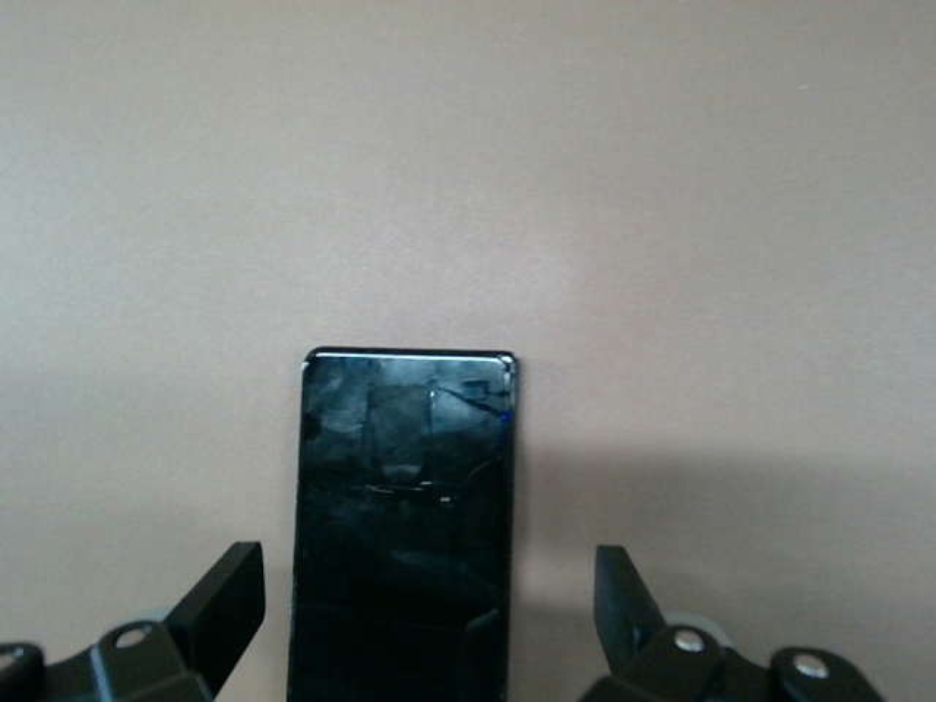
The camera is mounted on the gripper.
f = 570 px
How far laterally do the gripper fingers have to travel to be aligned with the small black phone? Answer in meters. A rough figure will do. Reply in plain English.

0.01 metres left, roughly.

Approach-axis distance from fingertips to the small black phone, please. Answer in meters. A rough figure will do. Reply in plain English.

Approximately 0.02 metres.

